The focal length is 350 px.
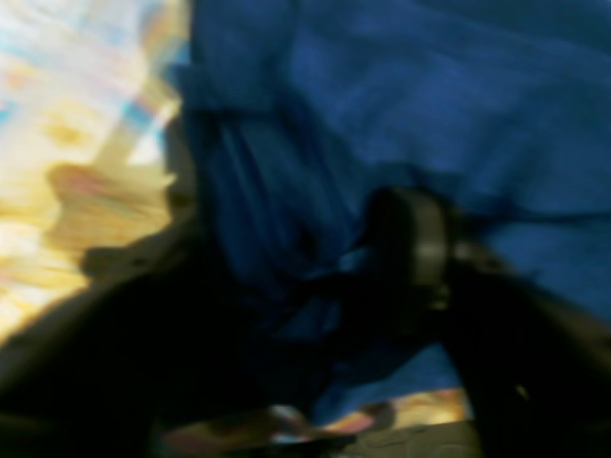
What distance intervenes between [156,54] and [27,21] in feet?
0.099

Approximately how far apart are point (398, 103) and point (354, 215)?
35 mm

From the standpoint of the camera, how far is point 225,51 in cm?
8.9

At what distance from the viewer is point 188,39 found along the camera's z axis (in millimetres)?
94

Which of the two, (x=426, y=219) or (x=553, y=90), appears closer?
(x=426, y=219)

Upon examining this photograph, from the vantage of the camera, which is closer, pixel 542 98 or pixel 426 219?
pixel 426 219

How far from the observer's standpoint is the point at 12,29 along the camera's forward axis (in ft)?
0.292

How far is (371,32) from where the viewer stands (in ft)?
0.306

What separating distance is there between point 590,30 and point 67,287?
180mm

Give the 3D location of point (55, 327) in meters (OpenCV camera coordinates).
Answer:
(-0.041, 0.016, 0.059)

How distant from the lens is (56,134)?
0.098 m

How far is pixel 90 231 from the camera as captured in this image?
108mm

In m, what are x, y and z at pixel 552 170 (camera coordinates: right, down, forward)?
(0.081, -0.019, 0.108)

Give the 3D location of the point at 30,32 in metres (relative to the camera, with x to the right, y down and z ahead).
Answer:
(-0.068, -0.049, 0.090)

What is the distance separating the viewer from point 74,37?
0.299ft

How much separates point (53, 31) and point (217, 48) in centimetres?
4.1

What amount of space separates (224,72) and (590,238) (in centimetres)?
13.0

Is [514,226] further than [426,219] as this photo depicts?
Yes

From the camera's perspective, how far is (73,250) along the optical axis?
0.359ft

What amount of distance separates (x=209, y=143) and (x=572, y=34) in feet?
0.368

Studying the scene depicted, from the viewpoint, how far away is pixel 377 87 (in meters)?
0.097
